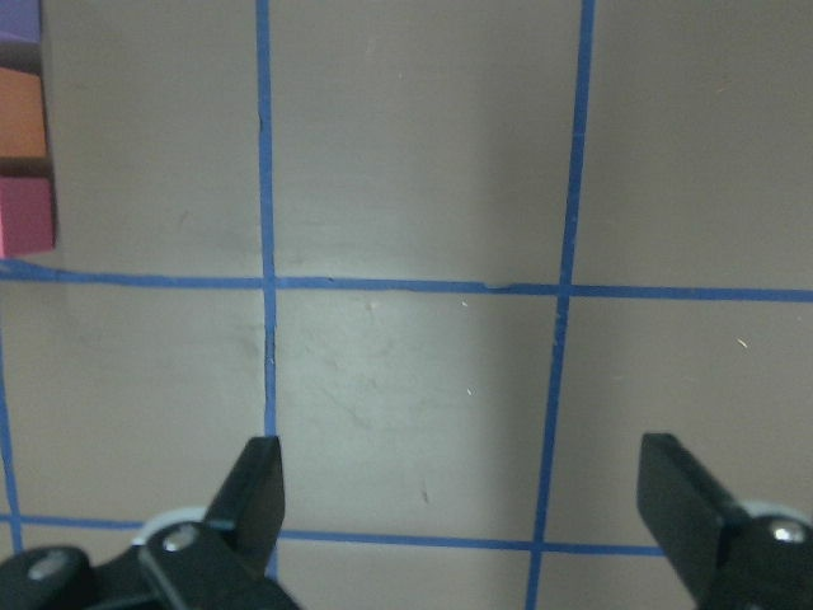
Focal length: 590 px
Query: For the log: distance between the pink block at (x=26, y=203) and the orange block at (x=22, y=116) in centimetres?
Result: As the crow flies, the pink block at (x=26, y=203) to the orange block at (x=22, y=116) is 6 cm.
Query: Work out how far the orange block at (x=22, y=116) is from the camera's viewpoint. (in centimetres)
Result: From where the picture was taken, the orange block at (x=22, y=116) is about 44 cm away.
